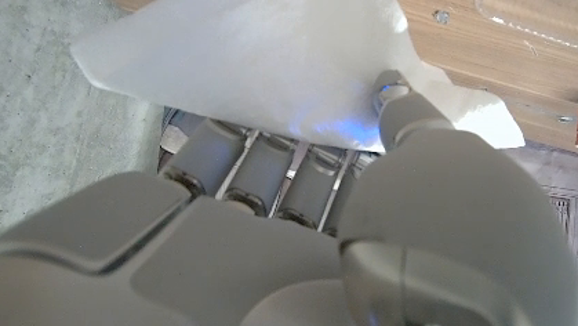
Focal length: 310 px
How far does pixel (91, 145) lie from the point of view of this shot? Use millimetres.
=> 675
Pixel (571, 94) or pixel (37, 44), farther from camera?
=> pixel (37, 44)
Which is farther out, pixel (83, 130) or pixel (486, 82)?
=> pixel (83, 130)
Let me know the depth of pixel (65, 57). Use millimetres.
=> 554
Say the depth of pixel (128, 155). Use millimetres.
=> 801
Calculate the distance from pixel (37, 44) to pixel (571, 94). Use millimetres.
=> 771
